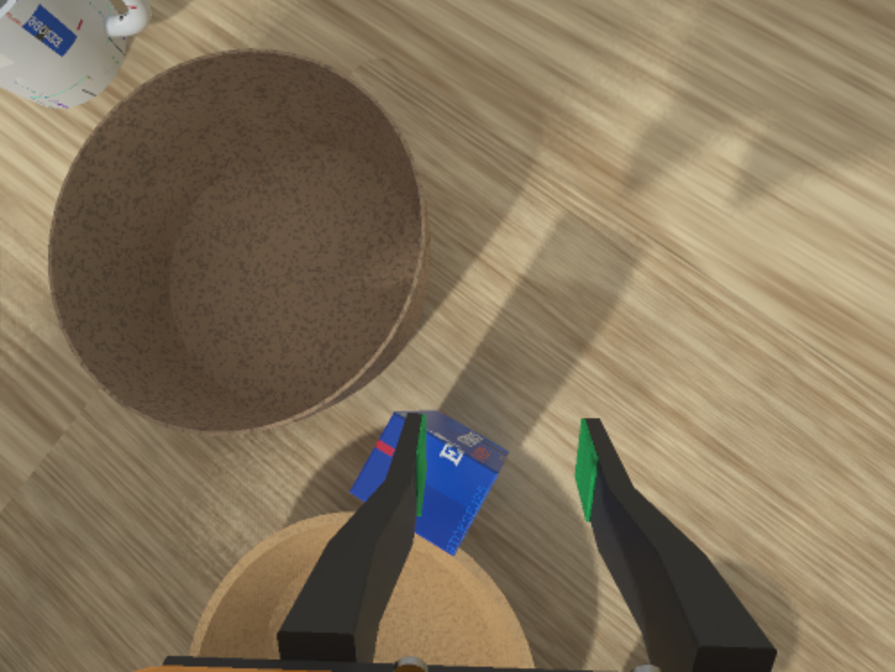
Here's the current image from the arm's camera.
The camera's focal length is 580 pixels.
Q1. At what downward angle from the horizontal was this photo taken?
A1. 79 degrees

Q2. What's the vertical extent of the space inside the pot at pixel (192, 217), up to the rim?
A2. 62 mm

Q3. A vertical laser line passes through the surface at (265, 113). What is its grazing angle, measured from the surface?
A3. 10 degrees

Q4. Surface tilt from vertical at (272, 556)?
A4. 23 degrees

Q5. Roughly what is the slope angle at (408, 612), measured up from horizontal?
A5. 0 degrees

